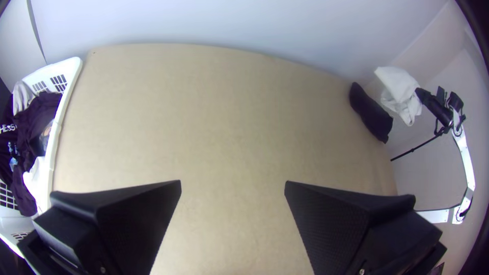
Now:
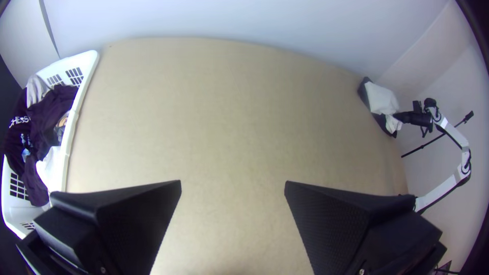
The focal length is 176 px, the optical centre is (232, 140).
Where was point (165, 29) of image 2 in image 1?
[150, 34]
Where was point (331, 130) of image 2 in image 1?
[319, 139]
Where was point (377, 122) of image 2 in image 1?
[366, 127]
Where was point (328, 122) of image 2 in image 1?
[316, 132]
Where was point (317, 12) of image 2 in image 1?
[307, 17]
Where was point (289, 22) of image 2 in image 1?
[278, 27]
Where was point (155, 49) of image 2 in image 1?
[138, 56]
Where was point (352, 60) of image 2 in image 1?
[342, 65]
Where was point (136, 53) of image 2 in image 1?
[119, 60]
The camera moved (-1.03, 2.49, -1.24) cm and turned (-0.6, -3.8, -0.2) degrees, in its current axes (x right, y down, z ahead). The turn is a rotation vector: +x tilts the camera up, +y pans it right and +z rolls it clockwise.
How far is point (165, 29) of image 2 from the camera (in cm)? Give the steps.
In image 1: (150, 34)
Lens distortion: too large to triangulate
Depth ≈ 51.5 cm
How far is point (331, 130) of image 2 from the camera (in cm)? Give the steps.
In image 1: (319, 139)
Lens distortion: too large to triangulate
Depth ≈ 45.7 cm
